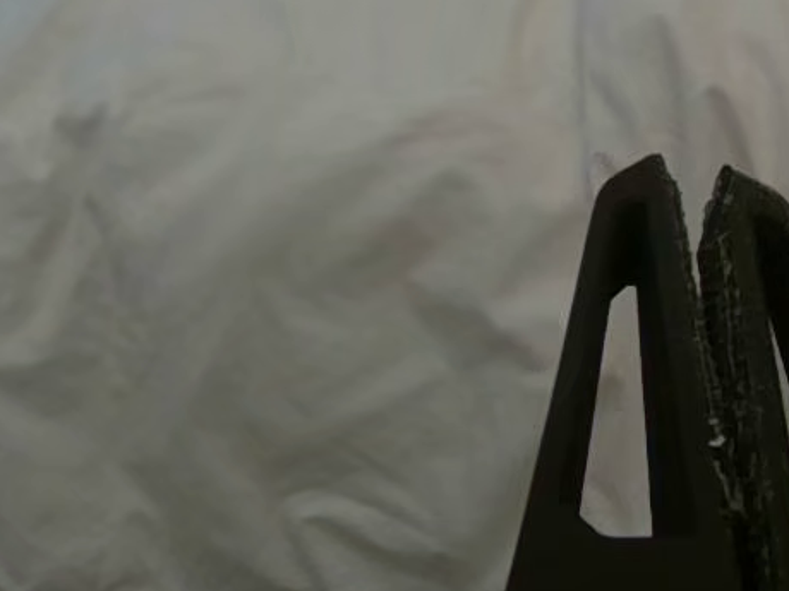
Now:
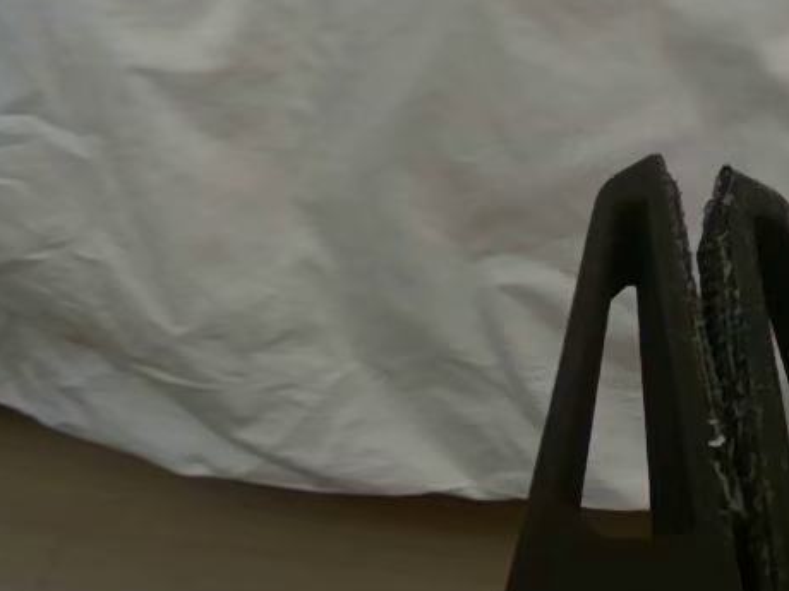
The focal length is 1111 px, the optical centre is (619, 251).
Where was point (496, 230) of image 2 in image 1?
[295, 472]
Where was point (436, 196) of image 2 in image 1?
[240, 448]
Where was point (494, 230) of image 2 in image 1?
[293, 472]
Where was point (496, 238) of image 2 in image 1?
[295, 479]
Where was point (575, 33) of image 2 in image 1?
[339, 307]
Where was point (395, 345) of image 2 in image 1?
[219, 579]
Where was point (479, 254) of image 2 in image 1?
[283, 493]
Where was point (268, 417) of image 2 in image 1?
out of view
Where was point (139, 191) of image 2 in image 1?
out of view
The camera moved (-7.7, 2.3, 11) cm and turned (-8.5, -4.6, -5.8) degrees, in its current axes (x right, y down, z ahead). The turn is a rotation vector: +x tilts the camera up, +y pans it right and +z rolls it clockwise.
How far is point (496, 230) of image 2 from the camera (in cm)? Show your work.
In image 1: (295, 472)
Lens distortion: small
Corrected for the turn = (295, 472) rotated by (8.5, 4.6, 5.8) degrees = (382, 274)
Shift in x = 382 − 496 = -114 px
Pixels from centre = 382 − 619 = -237 px
Depth = (focal length × move right − pixels from centre × move ahead) ÷ shift = (1111 × (-7.7) − (-237) × 11) ÷ (-114) = (-8554.7 − (-2607)) ÷ (-114) = -5947.7 ÷ (-114) = 52.2 cm
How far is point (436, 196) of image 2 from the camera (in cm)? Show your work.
In image 1: (240, 448)
Lens distortion: small
Corrected for the turn = (240, 448) rotated by (8.5, 4.6, 5.8) degrees = (332, 245)
Shift in x = 332 − 436 = -104 px
Pixels from centre = 332 − 619 = -287 px
Depth = (focal length × move right − pixels from centre × move ahead) ÷ shift = (1111 × (-7.7) − (-287) × 11) ÷ (-104) = (-8554.7 − (-3157)) ÷ (-104) = -5397.7 ÷ (-104) = 51.9 cm
